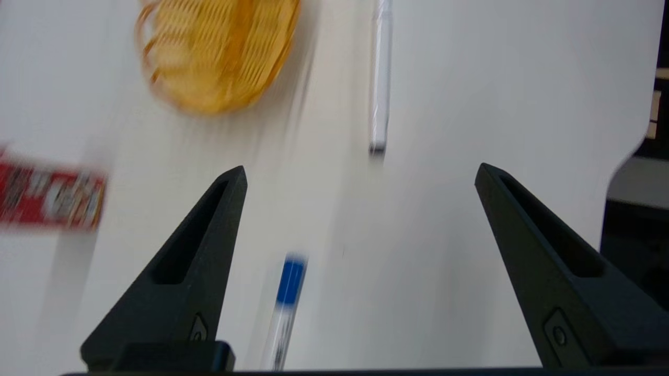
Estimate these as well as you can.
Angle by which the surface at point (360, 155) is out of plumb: 90 deg
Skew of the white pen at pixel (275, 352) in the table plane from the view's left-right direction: 77 deg
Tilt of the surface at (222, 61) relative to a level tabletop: 14 deg
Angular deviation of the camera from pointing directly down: 9 deg
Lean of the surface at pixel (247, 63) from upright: 81 deg
